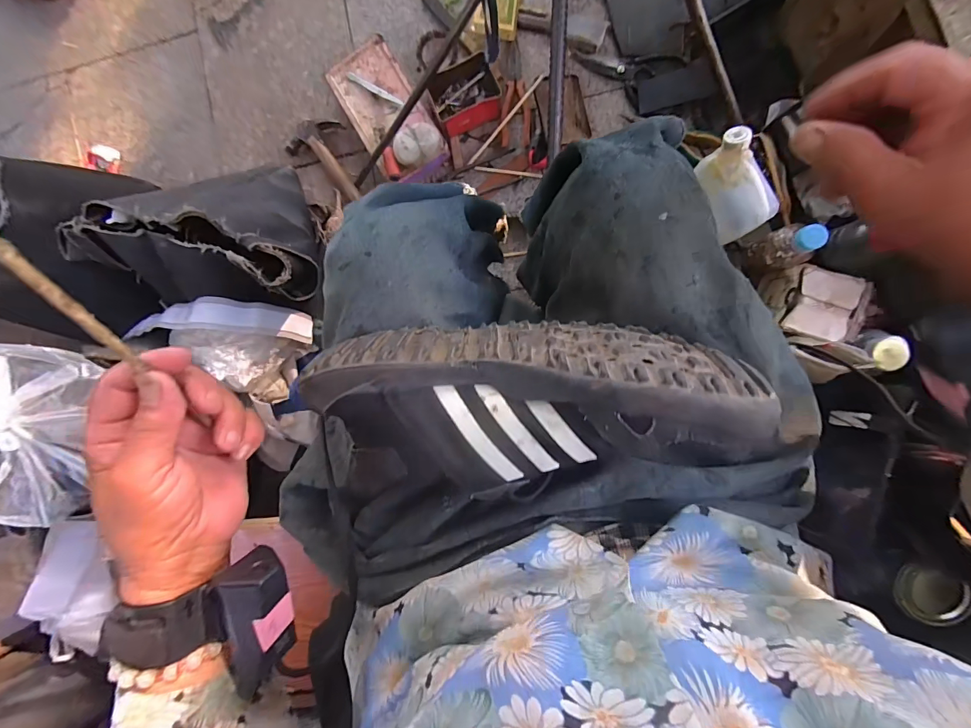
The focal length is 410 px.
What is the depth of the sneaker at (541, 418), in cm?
25.4
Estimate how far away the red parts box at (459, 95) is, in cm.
69.2
